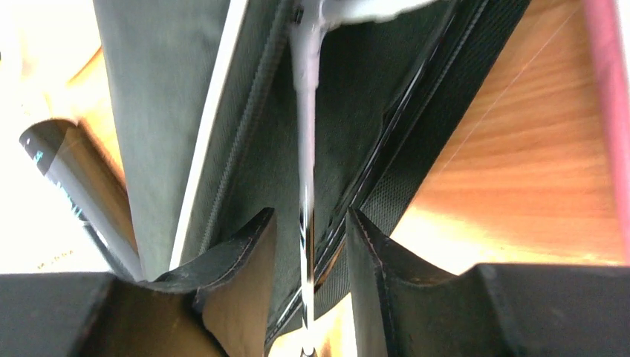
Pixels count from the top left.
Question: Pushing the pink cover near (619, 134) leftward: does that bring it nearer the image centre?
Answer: yes

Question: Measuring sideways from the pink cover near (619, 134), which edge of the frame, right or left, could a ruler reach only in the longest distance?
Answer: left

